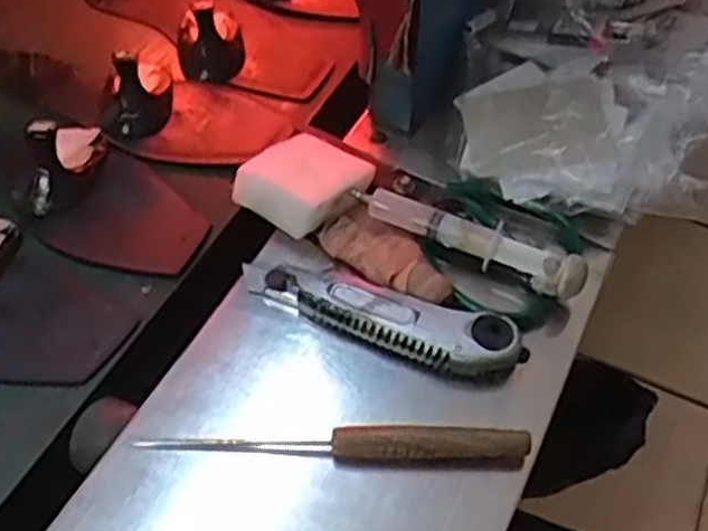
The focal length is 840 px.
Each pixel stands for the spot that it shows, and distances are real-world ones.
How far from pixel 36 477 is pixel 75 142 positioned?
0.809 ft

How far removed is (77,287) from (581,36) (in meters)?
0.389

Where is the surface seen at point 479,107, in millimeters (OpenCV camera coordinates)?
(84, -106, 560)

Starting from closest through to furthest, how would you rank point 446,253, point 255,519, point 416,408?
point 255,519, point 416,408, point 446,253

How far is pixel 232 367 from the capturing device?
0.477 meters

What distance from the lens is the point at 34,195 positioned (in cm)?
57.1

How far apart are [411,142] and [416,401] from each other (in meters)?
0.206

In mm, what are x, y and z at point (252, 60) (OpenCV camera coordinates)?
(-81, -163, 674)

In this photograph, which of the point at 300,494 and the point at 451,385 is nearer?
the point at 300,494

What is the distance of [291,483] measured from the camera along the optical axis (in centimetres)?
42.9

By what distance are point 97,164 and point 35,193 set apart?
44mm

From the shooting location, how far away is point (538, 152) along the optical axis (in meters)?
0.533

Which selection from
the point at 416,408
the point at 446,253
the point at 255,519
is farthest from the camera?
the point at 446,253

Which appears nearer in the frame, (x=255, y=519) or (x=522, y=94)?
(x=255, y=519)

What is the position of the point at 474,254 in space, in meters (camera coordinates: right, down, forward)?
(0.073, -0.007, 0.508)

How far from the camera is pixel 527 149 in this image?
532 millimetres

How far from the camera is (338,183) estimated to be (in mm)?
515

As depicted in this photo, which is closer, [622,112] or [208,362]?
[208,362]

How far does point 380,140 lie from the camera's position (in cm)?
59.9

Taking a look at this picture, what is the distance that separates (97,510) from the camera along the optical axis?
0.423 m

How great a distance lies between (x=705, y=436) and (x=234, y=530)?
118.5 centimetres

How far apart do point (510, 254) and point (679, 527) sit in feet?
3.530

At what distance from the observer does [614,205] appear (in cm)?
52.6
